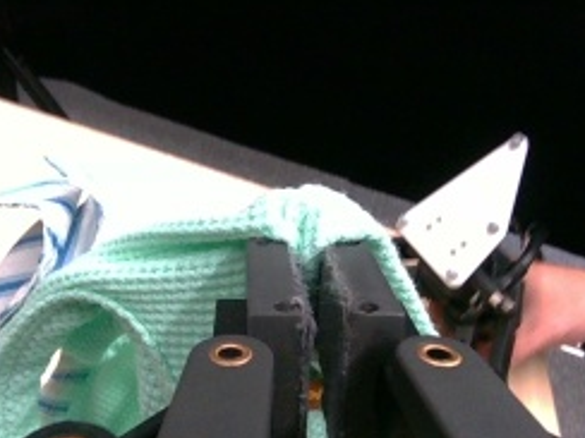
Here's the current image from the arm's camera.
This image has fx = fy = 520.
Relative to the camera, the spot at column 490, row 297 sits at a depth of 1.0 feet.
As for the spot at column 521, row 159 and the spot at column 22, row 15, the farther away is the spot at column 22, row 15.
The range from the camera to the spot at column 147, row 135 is 5.1 feet.
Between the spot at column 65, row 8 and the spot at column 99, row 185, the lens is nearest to the spot at column 99, row 185.
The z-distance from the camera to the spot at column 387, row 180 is 4.7 feet.
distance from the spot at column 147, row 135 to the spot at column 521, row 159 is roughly 4.6 feet
